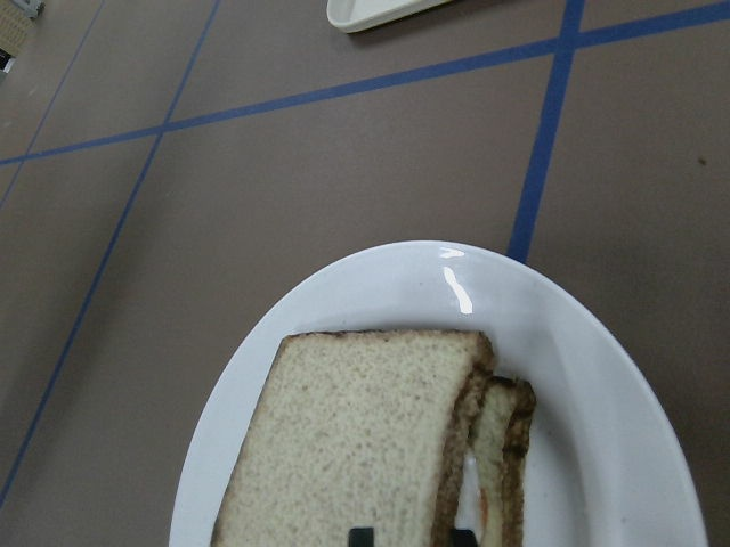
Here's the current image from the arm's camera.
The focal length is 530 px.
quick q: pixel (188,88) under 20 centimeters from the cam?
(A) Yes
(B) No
B
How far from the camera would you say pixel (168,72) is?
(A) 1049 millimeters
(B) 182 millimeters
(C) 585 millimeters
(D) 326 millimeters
C
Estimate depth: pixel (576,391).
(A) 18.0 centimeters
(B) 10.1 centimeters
A
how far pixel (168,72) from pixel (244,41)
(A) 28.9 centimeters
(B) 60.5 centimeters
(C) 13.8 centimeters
C
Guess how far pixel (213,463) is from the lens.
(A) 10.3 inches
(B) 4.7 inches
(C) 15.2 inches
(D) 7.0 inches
A
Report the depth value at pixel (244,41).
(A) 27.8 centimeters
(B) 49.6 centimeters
B
